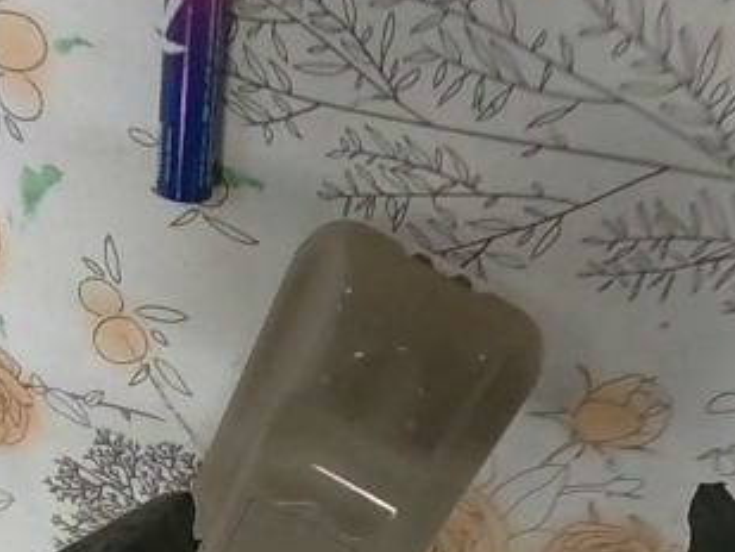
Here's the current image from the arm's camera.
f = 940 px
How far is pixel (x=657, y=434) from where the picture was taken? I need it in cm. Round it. Roughly 18 cm from the viewpoint.
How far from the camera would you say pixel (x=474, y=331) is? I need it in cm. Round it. 16 cm, roughly.
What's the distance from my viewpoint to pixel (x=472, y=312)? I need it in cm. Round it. Estimated at 16 cm.
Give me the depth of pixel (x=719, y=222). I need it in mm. That's 161 mm.
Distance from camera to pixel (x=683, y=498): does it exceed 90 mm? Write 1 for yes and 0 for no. 1
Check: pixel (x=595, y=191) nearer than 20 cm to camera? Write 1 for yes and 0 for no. 1
